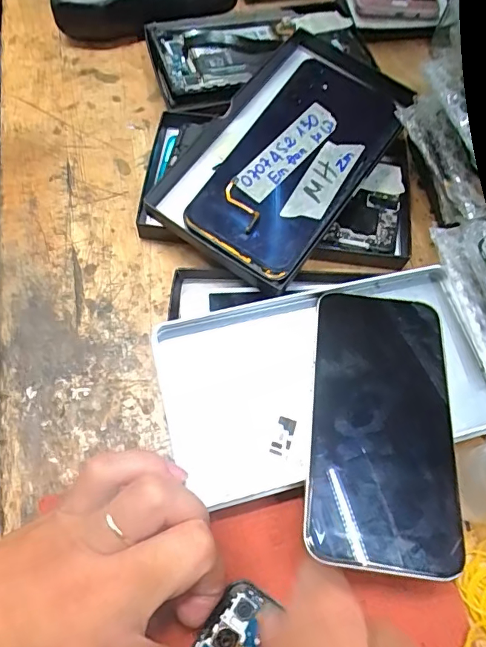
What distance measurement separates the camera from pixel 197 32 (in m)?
0.354

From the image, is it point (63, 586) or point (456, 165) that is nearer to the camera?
point (63, 586)

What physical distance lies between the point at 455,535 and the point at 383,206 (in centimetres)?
19.8

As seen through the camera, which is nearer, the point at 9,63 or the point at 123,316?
the point at 123,316

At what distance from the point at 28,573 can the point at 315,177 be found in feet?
0.840

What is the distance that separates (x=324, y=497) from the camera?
219 mm

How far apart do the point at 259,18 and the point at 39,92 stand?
0.575ft

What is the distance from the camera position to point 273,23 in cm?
36.4

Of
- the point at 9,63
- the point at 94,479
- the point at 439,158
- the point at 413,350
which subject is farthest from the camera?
the point at 9,63

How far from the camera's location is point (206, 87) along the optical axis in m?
0.339

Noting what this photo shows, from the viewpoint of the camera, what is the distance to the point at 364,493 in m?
0.220

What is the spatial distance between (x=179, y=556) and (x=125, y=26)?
0.359 m

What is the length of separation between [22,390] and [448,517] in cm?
23.1

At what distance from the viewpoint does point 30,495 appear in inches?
9.96

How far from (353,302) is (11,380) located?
7.99 inches

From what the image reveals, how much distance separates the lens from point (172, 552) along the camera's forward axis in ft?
0.629

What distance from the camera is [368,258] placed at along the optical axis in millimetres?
306

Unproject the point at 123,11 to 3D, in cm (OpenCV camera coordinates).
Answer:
(-8.5, -22.2, 34.1)

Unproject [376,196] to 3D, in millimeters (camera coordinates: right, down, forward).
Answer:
(87, -83, 313)

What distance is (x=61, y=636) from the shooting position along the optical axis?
174mm

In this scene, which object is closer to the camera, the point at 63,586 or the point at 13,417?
the point at 63,586

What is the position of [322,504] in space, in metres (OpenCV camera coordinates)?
(0.036, 0.082, 0.218)

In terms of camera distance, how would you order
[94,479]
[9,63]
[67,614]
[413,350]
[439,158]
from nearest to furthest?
[67,614] → [94,479] → [413,350] → [439,158] → [9,63]
